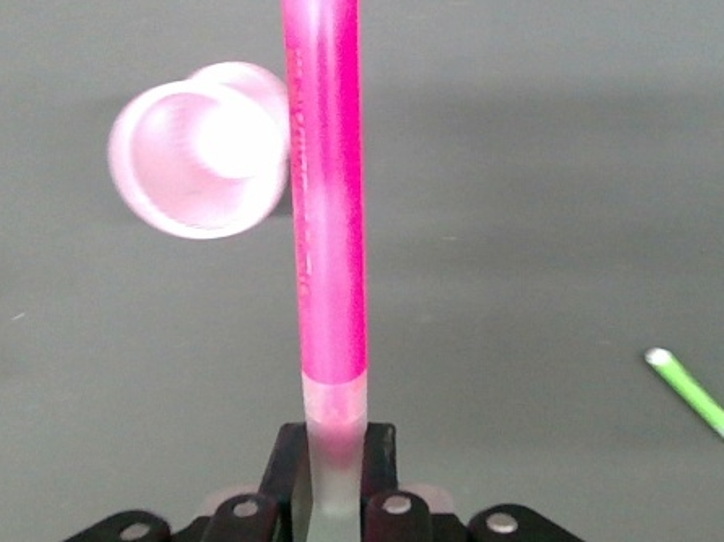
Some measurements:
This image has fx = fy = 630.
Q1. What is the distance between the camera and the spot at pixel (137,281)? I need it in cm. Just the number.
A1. 49.4

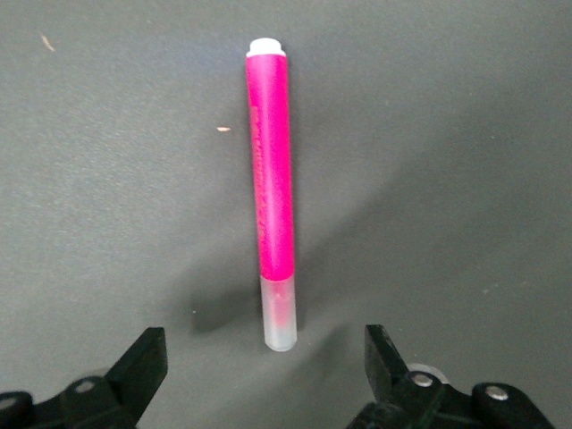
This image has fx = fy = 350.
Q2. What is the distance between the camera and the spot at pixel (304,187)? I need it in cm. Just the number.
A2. 15.9

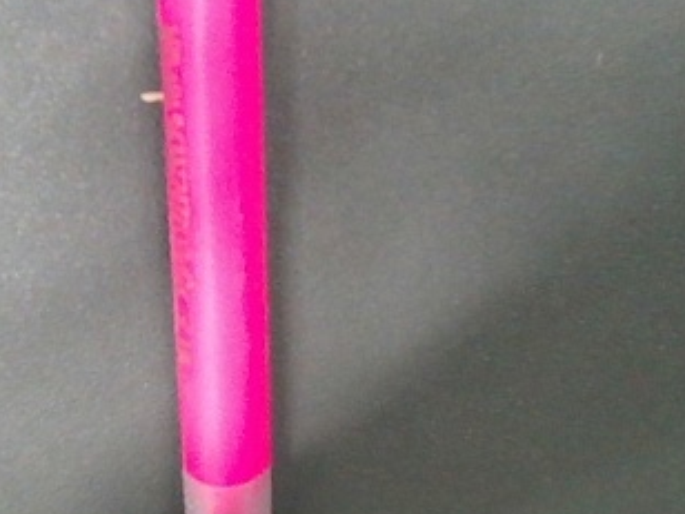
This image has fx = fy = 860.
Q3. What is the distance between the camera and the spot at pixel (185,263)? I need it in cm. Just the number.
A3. 13.3

